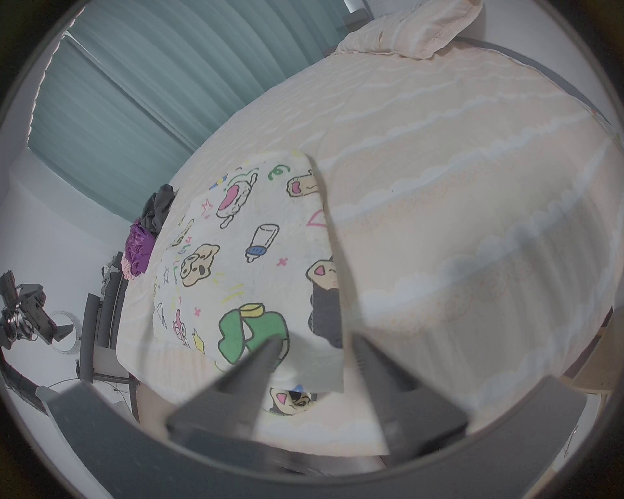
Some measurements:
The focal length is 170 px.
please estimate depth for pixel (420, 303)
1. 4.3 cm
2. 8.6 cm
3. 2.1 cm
2. 8.6 cm

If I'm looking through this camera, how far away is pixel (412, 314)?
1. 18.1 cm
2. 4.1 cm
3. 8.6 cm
3. 8.6 cm

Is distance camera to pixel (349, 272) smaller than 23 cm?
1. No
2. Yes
2. Yes

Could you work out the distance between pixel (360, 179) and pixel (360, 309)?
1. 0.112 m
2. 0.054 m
1. 0.112 m

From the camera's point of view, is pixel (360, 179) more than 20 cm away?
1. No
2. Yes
1. No

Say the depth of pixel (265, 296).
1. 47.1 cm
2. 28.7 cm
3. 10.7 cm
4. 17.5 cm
3. 10.7 cm

